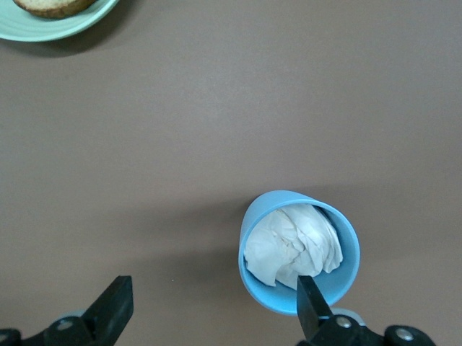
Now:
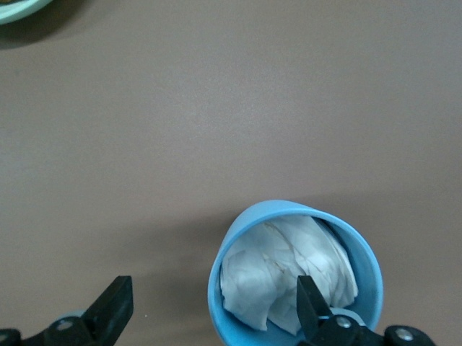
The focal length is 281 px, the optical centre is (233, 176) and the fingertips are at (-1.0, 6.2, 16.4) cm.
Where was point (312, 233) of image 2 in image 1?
[311, 217]
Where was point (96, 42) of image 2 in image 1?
[134, 52]
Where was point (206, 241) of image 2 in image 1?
[223, 221]
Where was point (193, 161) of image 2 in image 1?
[213, 156]
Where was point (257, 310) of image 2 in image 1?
[268, 272]
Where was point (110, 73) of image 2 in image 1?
[145, 79]
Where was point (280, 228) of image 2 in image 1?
[287, 212]
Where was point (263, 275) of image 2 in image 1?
[272, 247]
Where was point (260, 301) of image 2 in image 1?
[270, 266]
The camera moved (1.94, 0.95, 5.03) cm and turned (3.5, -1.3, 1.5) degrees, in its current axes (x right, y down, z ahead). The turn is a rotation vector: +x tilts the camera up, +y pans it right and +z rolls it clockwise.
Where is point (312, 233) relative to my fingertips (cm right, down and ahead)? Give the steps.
Match in image 1: (311, 217)
Lens distortion: small
Corrected for the turn = (311, 217) rotated by (-3.5, 1.3, -1.5) degrees = (320, 233)
Parallax in x = 320 − 312 = 8 px, too small to triangulate
Depth ≈ 15.2 cm
Right of the camera = (x − centre x) × depth / focal length = (312 − 233) × 15.2 / 281 = 4.3 cm
Down from the camera = (y − centre y) × depth / focal length = (233 − 176) × 15.2 / 281 = 3.1 cm
Offset = (right, down, depth) − fingertips = (4.3, 3.1, 15.2) − (-1.0, 6.2, 16.4) = (5.3, -3.1, -1.2) cm
Between the fingers? no
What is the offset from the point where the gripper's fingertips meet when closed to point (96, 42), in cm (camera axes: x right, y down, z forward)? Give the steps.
Match in image 1: (134, 52)
Lens distortion: small
Corrected for the turn = (134, 52) rotated by (-3.5, 1.3, -1.5) degrees = (141, 75)
Parallax in x = 141 − 96 = 45 px
Pixels from centre = 141 − 233 = -92 px
Depth = (focal length × move right − pixels from centre × move ahead) / parallax = (281 × 1.94 − (-92) × 5.03) / 45 = (545.14 − (-462.76)) / 45 = 1007.9 / 45 = 22.4 cm
Right of the camera ≈ -11.1 cm
Down from the camera ≈ -10.8 cm
Offset = (right, down, depth) − fingertips = (-11.1, -10.8, 22.4) − (-1.0, 6.2, 16.4) = (-10.1, -17.0, 6.0) cm
Between the fingers? no
